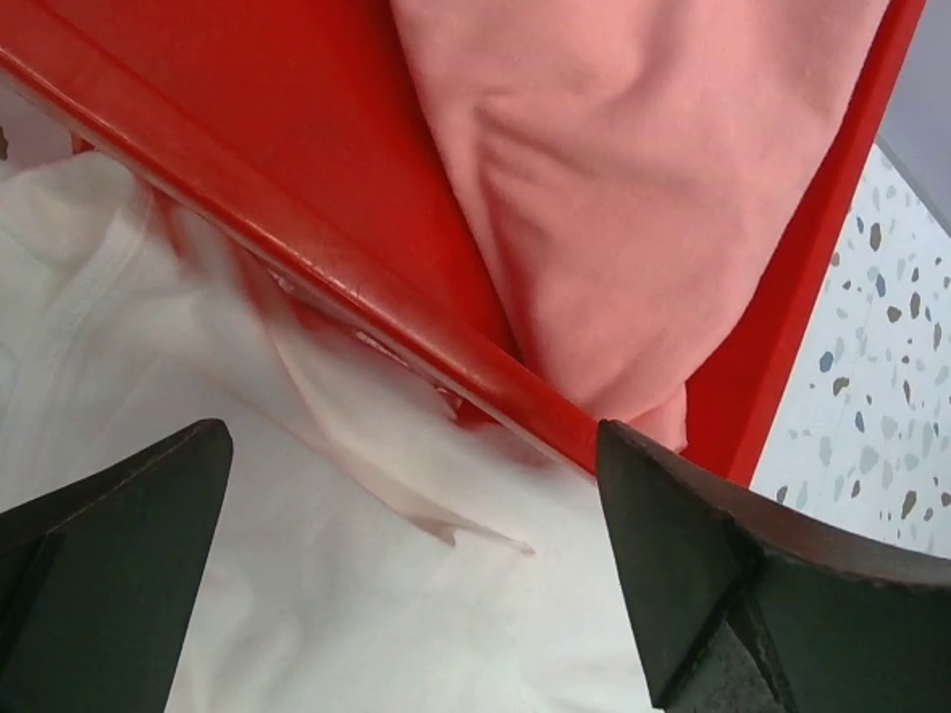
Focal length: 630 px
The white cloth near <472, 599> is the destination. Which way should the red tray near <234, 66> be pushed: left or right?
right
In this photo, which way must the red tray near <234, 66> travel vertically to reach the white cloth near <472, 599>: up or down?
down
